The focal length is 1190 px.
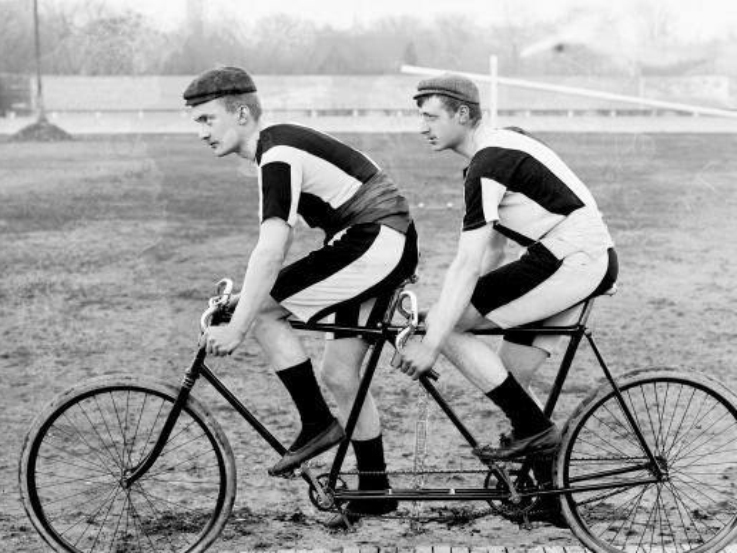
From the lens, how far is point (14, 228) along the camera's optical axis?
62.2 ft

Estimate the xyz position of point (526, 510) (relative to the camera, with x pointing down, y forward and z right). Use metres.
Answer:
(0.76, 3.85, 0.51)

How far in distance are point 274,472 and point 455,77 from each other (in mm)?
1370

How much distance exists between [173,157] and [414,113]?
8.00m

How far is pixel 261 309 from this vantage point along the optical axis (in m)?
3.75

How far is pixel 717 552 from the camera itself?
12.8 feet

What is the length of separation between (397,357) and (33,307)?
9.94 m

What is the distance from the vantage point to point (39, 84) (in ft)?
92.9

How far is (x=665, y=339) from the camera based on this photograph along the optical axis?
33.2 feet

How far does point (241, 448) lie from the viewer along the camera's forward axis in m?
6.86

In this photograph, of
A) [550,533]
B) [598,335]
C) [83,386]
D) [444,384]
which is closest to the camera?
[83,386]

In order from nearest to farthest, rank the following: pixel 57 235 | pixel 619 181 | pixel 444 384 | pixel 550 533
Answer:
pixel 550 533 → pixel 444 384 → pixel 57 235 → pixel 619 181

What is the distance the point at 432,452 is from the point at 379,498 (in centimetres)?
291

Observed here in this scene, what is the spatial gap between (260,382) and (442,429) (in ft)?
6.05

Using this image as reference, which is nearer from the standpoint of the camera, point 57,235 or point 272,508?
point 272,508

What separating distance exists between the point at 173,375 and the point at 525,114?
30508mm

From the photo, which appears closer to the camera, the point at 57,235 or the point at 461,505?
the point at 461,505

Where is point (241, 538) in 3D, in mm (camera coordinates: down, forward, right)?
(1134, 5155, -550)

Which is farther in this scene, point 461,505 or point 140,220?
point 140,220

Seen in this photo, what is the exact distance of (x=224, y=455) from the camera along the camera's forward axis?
378 centimetres

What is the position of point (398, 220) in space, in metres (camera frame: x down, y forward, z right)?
(-0.18, 3.77, 0.09)

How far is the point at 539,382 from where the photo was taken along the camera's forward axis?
8.42 m

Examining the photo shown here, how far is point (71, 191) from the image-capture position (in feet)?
75.1
